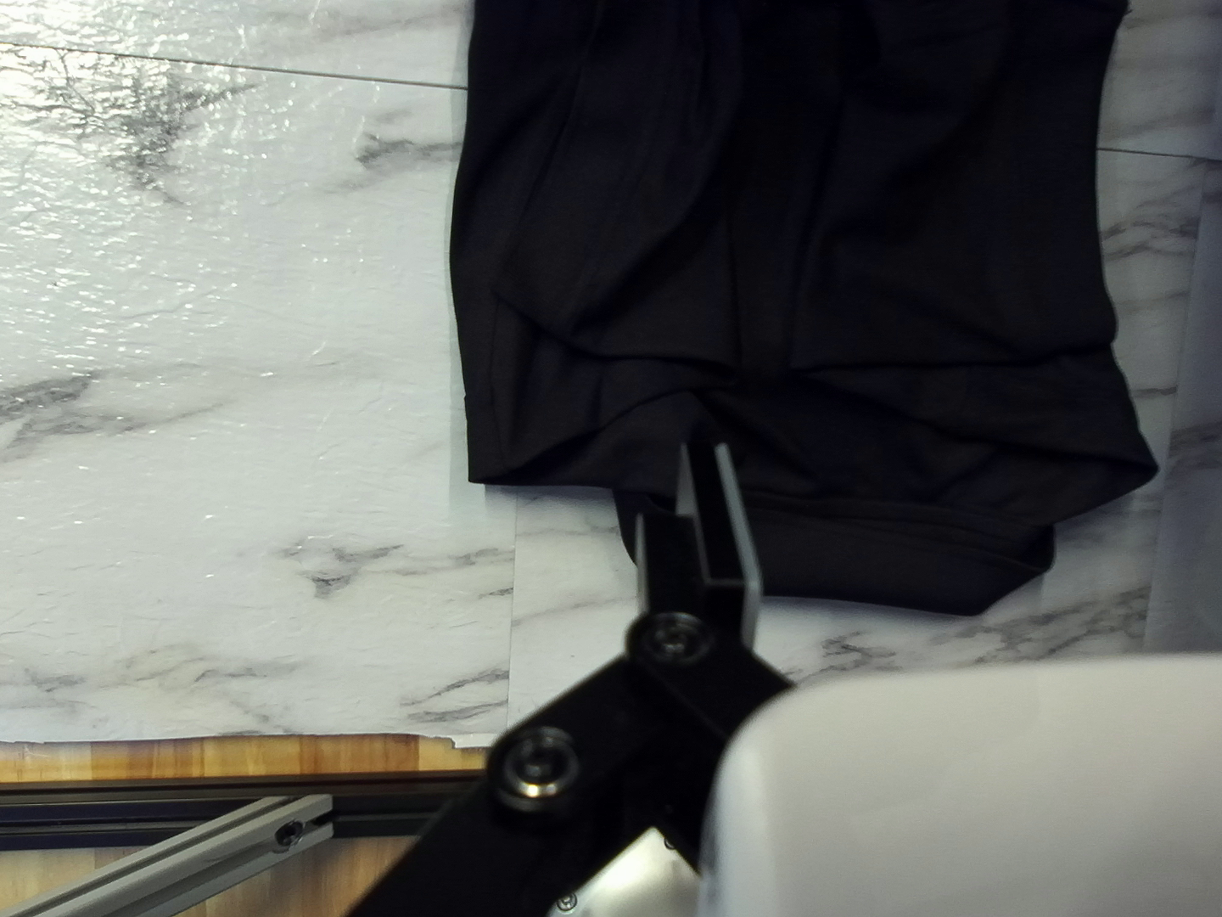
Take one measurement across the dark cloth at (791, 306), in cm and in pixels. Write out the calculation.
True span: about 27.7 cm
Edges: (456, 306), (1112, 306)
Span in pixels = 1112 - 456 = 656 px
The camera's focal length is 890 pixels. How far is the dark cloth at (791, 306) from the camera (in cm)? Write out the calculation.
Depth = focal length * true span / span in pixels = 890 * 27.7 / 656 = 37.6 cm
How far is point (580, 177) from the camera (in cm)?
35.6
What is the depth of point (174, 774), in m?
0.382
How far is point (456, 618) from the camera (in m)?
0.387
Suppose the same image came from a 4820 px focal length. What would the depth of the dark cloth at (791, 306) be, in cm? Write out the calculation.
Depth = focal length * true span / span in pixels = 4820 * 27.7 / 656 = 203.5 cm
